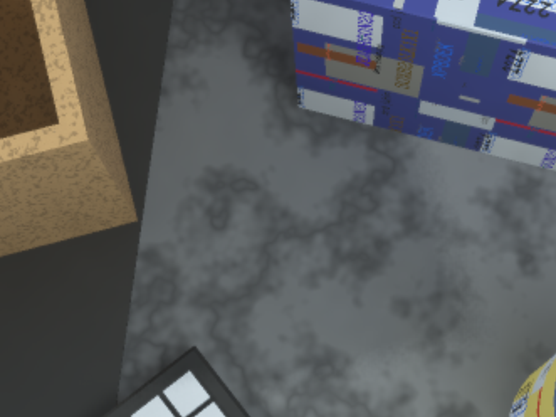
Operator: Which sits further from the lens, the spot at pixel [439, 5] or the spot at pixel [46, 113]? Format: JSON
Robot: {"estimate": "spot at pixel [46, 113]"}
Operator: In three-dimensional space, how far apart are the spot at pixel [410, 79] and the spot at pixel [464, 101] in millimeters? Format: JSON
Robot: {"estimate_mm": 28}
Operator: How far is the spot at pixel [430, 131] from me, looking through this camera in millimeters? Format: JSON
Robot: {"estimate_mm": 576}
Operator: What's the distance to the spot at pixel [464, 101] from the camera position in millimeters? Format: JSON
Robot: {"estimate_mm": 528}
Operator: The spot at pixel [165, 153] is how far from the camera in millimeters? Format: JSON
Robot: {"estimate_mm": 592}
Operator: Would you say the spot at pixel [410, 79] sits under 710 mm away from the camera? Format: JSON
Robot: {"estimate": true}
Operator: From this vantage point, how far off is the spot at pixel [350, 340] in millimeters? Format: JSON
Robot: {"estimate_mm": 560}
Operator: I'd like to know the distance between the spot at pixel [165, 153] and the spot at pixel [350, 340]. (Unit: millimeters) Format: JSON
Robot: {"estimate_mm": 136}
